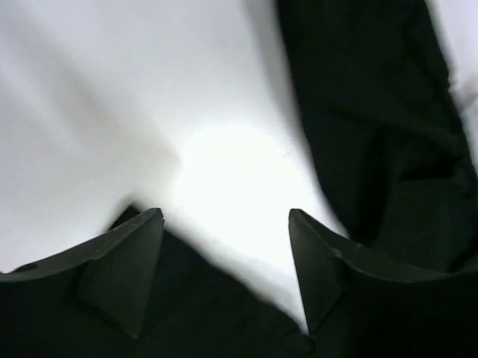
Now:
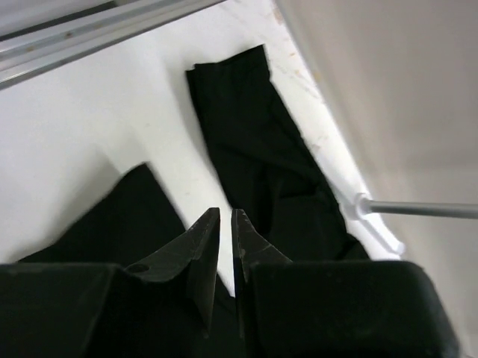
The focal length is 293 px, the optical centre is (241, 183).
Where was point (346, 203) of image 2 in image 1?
out of view
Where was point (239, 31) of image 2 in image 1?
out of view
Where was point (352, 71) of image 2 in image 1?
out of view
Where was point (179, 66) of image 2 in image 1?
out of view
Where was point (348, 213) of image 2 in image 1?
out of view
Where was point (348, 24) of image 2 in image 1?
out of view
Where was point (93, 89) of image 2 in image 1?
out of view
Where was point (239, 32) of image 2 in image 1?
out of view
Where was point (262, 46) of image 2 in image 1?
out of view
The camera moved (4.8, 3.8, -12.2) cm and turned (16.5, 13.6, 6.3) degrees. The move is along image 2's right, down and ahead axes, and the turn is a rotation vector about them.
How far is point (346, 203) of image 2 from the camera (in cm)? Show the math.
Match in image 1: out of view, so can't triangulate
Depth by eye ≈ 59.5 cm
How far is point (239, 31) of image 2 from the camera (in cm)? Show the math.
Match in image 1: out of view, so can't triangulate
Depth by eye ≈ 48.2 cm
